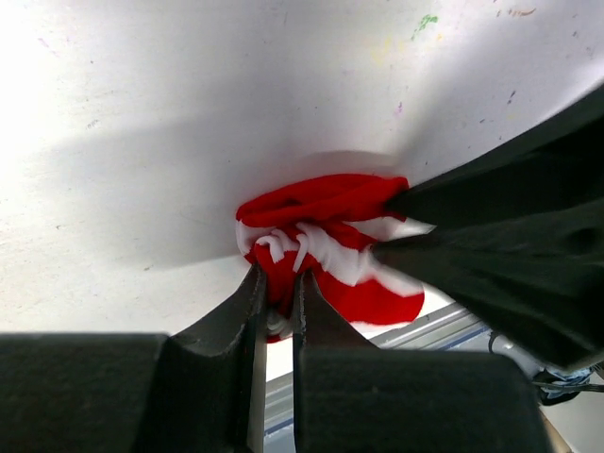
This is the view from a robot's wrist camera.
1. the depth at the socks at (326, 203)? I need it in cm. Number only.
14
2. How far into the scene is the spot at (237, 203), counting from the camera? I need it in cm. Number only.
14
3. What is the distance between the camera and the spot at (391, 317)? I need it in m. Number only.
0.17
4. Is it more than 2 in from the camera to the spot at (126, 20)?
Yes.
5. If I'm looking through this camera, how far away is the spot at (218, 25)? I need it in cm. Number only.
10
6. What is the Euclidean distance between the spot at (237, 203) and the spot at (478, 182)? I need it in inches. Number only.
4
